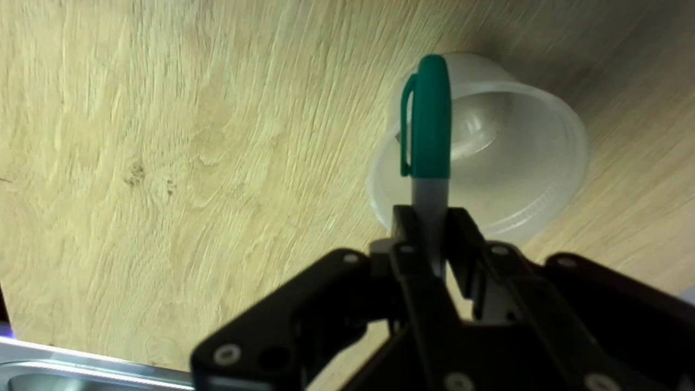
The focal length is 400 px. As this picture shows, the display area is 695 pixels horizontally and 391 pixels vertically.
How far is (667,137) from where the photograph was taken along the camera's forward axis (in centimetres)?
28.4

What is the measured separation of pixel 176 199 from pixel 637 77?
342 millimetres

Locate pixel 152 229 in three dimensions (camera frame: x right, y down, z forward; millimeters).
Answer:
(-173, 28, 347)

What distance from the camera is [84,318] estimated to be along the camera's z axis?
0.441 m

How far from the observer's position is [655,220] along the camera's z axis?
1.103ft

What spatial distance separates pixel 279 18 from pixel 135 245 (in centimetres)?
24.9

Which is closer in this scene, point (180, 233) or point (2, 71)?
point (2, 71)

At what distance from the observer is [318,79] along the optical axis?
255 mm

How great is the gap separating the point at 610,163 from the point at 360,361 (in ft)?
1.124

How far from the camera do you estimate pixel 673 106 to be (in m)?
0.268

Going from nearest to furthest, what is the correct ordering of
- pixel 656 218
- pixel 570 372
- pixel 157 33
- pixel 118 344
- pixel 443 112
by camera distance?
1. pixel 570 372
2. pixel 443 112
3. pixel 157 33
4. pixel 656 218
5. pixel 118 344

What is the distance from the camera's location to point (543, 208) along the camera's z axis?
229 millimetres

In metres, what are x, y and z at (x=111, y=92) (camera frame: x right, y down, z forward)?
(-0.158, -0.069, 0.262)

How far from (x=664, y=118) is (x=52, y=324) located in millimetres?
613

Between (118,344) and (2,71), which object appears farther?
(118,344)

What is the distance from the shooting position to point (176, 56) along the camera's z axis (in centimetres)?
24.6

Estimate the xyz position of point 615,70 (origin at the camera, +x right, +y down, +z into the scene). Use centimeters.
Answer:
(16.7, -8.0, 25.2)

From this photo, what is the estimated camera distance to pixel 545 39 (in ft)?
0.785

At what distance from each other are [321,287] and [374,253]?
33 mm

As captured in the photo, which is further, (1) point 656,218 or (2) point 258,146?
(1) point 656,218

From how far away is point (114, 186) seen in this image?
0.315 meters

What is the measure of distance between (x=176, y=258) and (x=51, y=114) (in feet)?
0.515

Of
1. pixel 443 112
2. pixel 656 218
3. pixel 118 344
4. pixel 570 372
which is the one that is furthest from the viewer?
pixel 118 344
